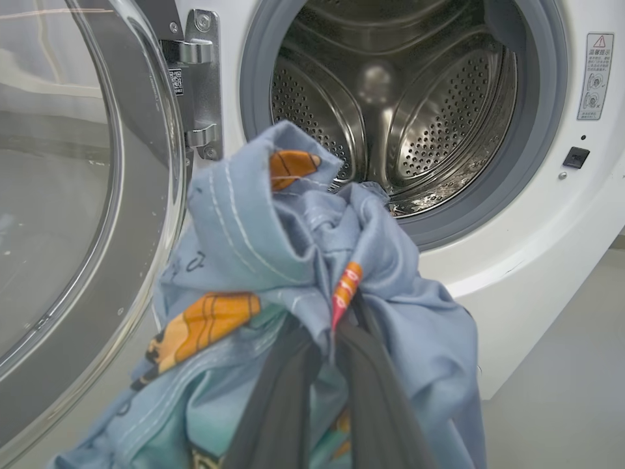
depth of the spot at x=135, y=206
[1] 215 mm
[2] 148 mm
[1]
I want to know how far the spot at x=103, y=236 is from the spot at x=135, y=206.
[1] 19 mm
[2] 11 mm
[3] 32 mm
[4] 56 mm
[3]
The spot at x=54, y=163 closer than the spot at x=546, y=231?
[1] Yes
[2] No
[1]
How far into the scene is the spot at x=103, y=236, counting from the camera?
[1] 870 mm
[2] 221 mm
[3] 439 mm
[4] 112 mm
[2]
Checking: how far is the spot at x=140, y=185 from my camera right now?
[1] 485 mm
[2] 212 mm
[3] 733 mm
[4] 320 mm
[2]
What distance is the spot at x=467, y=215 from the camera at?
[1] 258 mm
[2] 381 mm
[2]
